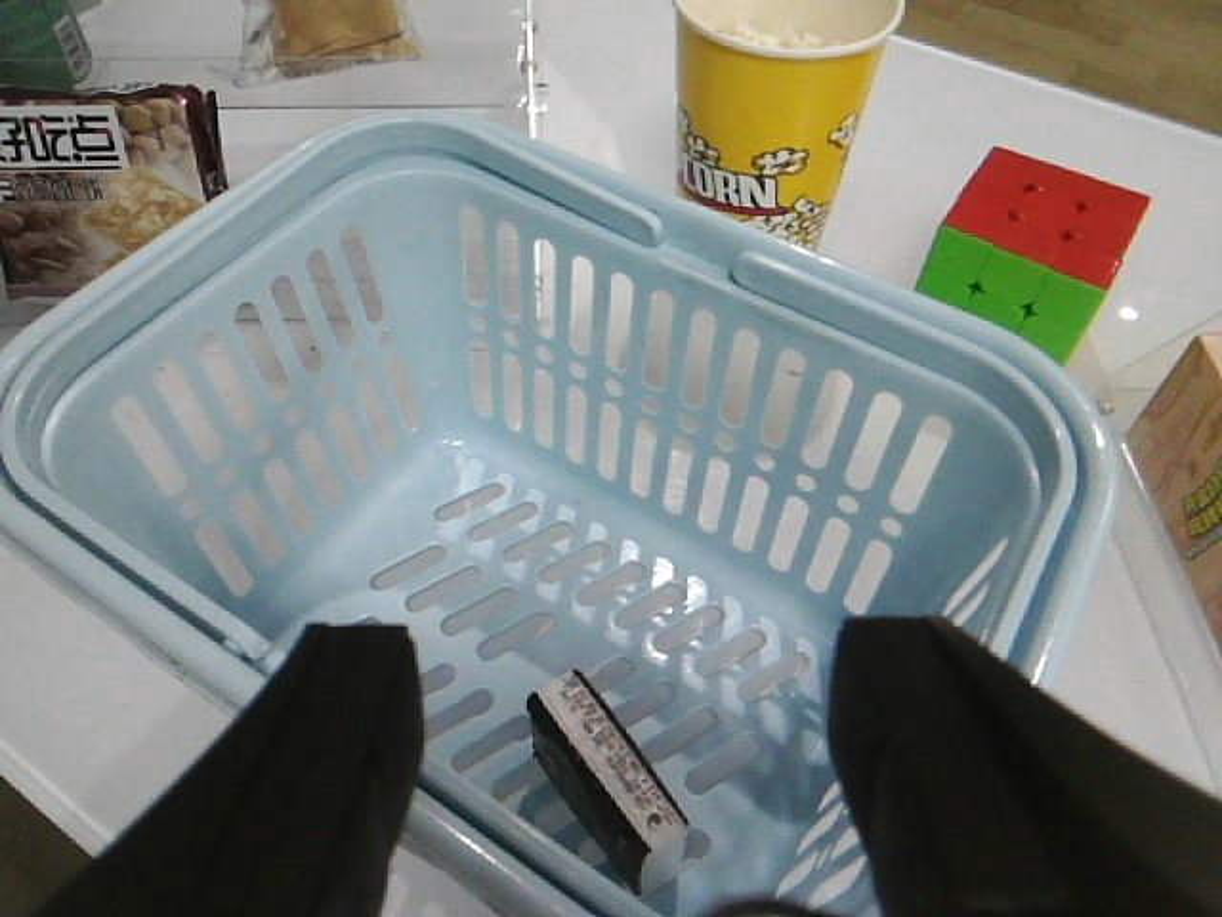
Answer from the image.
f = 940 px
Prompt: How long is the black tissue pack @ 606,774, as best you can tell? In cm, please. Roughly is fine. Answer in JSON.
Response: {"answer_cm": 8}

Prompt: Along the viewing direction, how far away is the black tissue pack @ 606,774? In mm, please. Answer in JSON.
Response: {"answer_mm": 343}

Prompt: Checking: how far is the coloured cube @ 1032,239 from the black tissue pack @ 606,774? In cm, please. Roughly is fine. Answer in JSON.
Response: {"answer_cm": 34}

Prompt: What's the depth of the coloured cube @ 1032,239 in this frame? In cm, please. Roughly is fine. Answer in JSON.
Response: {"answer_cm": 48}

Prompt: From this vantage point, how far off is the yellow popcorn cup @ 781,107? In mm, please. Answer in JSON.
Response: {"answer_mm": 461}

